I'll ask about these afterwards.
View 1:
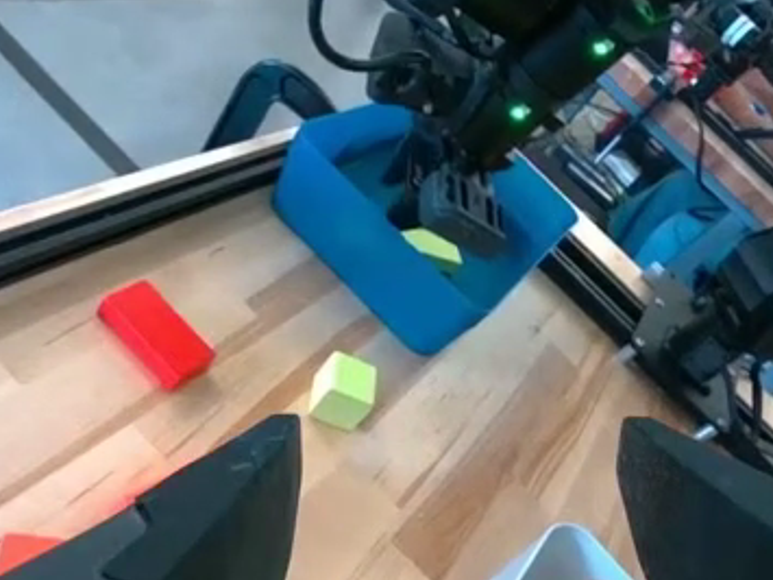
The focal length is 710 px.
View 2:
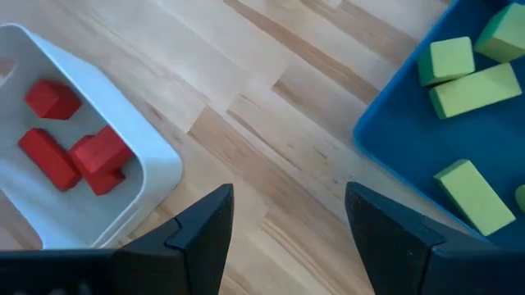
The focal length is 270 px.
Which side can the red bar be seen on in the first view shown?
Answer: left
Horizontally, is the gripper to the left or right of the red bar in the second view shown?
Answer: right
